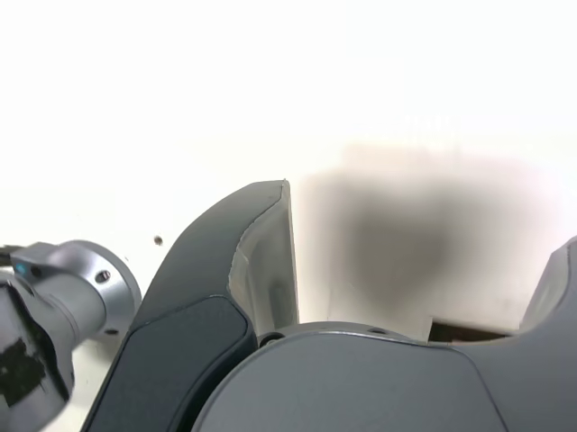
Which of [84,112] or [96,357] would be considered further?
[96,357]

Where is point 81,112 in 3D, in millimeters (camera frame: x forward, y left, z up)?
(276, 162, 83)

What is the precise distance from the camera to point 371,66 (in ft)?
0.722

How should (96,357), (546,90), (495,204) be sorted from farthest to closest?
(96,357) → (495,204) → (546,90)

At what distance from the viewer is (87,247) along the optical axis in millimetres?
313

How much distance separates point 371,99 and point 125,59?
7.02 inches

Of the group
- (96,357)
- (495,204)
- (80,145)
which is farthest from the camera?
(96,357)

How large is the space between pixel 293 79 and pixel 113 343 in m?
0.315

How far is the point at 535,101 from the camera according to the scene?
207mm

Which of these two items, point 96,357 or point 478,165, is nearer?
point 478,165

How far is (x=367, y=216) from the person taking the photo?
0.834 ft

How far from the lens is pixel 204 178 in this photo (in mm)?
272

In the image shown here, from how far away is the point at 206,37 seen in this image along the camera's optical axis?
0.236m

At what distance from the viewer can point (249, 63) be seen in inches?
9.29

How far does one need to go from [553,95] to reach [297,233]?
7.20 inches

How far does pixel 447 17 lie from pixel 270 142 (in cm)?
13.2

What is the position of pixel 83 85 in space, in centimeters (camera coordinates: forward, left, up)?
(26.8, 15.6, 10.1)

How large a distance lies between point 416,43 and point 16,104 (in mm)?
310

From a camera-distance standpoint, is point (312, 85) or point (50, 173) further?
point (50, 173)

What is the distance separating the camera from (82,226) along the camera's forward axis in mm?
316

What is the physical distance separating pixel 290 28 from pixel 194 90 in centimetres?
8.0

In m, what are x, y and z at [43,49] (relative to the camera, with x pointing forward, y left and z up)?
(0.265, 0.184, 0.128)

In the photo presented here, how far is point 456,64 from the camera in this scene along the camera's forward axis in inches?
8.24
